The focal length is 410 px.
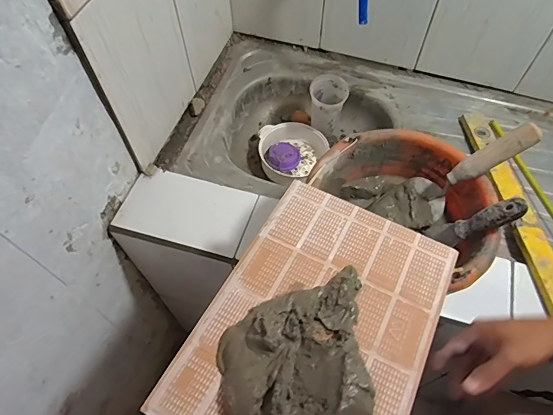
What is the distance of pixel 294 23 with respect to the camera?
1.034 m

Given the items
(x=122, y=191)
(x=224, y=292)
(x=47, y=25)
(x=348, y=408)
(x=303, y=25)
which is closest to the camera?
(x=348, y=408)

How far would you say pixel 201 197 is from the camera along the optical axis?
837 millimetres

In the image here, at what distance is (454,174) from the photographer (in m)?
0.613

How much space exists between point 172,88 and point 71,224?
1.147ft

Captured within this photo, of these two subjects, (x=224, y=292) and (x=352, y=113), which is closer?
(x=224, y=292)

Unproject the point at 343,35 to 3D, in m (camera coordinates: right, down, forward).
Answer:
(0.171, -0.436, 1.024)

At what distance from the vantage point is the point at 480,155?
1.914ft

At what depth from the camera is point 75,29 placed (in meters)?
0.580

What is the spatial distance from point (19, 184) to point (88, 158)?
13.4 cm

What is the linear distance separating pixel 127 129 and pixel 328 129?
478 mm

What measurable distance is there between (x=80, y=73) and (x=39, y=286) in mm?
342

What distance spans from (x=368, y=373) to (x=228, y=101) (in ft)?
2.494

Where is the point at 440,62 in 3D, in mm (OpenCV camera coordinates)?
(412, -364, 996)

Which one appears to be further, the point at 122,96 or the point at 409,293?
the point at 122,96

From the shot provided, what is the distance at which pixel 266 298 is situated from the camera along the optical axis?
495 mm

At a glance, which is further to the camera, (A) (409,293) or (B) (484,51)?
(B) (484,51)

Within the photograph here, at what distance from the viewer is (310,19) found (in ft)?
3.335

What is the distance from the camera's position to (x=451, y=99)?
1.000 metres

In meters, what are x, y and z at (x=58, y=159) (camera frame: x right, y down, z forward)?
(-0.327, -0.073, 0.641)

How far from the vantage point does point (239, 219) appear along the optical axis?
0.810 m

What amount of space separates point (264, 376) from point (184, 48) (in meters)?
0.710

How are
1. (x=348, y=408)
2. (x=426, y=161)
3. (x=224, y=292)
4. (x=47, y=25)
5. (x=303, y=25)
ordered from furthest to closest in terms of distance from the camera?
1. (x=303, y=25)
2. (x=426, y=161)
3. (x=47, y=25)
4. (x=224, y=292)
5. (x=348, y=408)
